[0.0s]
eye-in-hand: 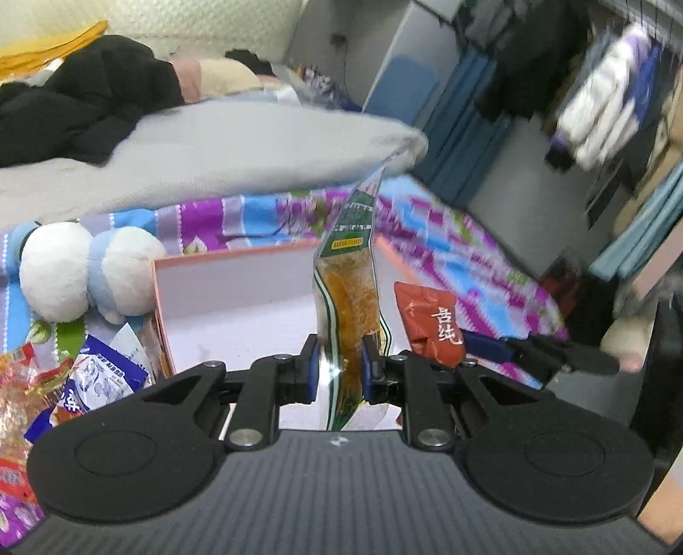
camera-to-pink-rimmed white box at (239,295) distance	42.9cm
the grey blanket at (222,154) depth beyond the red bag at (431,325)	39.3cm
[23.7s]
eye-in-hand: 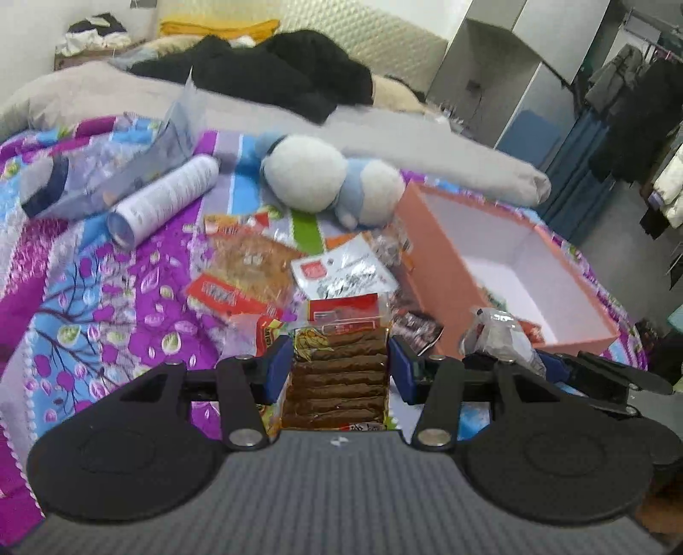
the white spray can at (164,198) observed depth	36.3cm
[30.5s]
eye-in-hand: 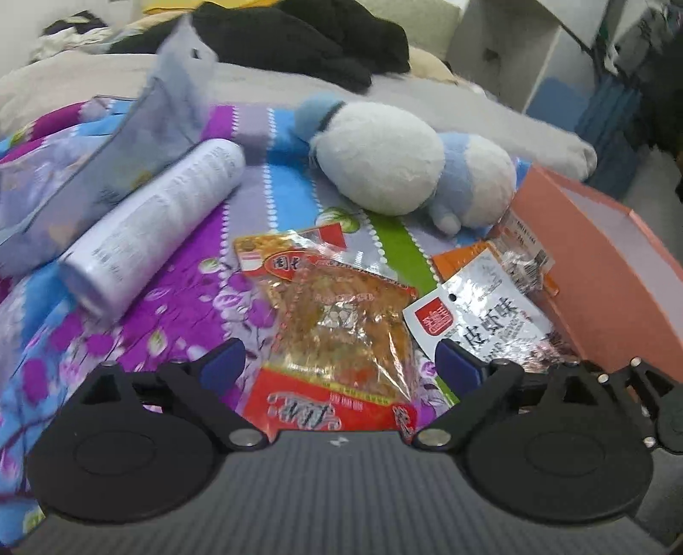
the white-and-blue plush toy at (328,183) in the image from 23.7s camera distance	47.6cm
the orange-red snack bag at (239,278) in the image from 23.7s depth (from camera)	35.9cm
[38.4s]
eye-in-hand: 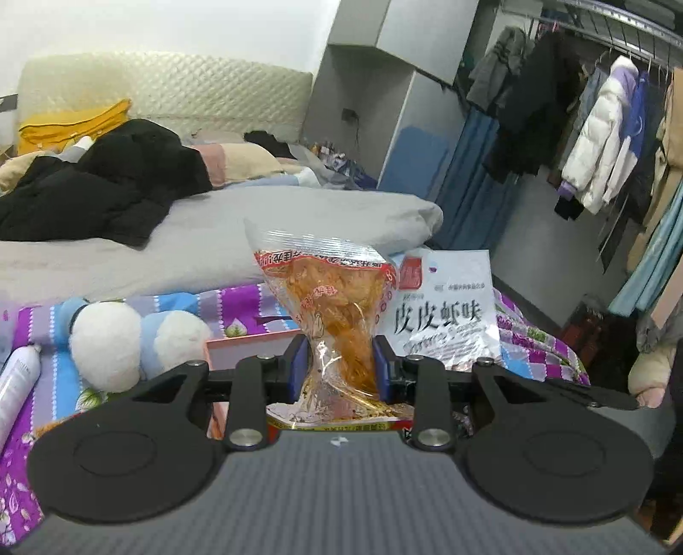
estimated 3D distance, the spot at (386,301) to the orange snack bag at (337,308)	3.2cm
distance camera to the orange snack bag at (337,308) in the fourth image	16.3cm
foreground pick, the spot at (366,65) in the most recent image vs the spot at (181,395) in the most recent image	the spot at (181,395) in the most recent image
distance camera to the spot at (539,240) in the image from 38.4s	206.8cm
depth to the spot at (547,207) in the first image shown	192.1cm
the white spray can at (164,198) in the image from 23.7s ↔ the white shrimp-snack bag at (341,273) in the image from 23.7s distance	25.9cm
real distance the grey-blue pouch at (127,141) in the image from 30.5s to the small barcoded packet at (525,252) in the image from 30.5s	35.1cm
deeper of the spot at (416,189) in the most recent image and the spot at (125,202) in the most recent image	the spot at (416,189) in the most recent image
